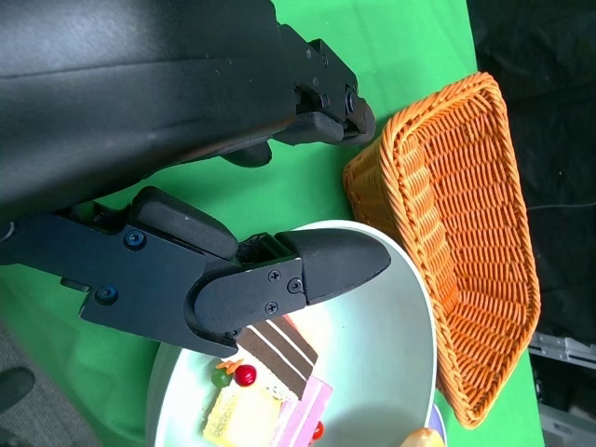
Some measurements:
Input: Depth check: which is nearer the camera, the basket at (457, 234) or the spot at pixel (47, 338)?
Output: Looks like the spot at pixel (47, 338).
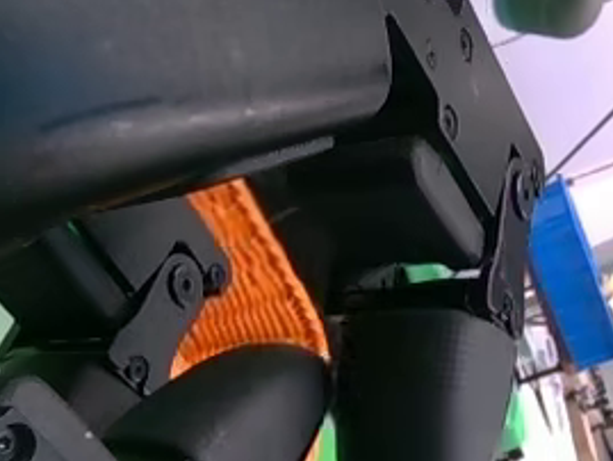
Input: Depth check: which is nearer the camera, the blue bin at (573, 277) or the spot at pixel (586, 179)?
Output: Looks like the blue bin at (573, 277).
